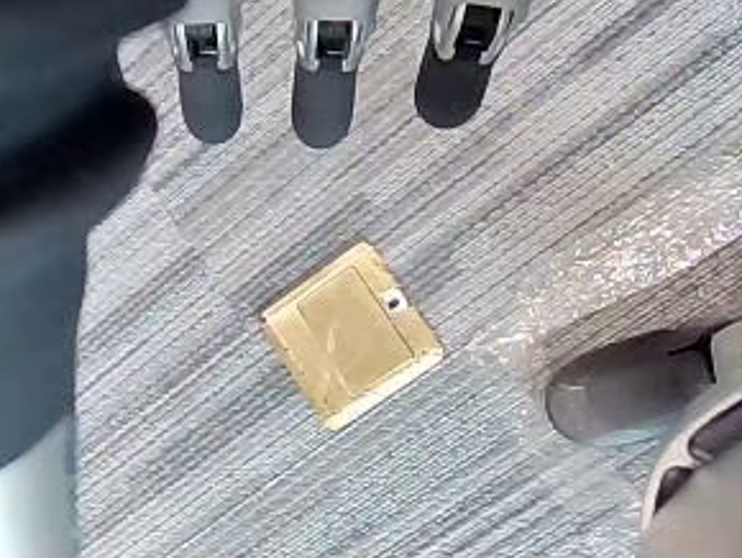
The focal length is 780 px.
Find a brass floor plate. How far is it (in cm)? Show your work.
Pixel: (349, 336)
Endpoints: (311, 277), (390, 396)
Size in the image = √((390 − 311)² + (396 − 277)²) = 143 px
Actual size ≈ 11.2 cm
Depth = focal length × actual size / size in the image = 780 × 11.2 / 143 = 61.1 cm
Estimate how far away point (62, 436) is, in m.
0.067
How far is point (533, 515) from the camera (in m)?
0.577
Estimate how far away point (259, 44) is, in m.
0.657
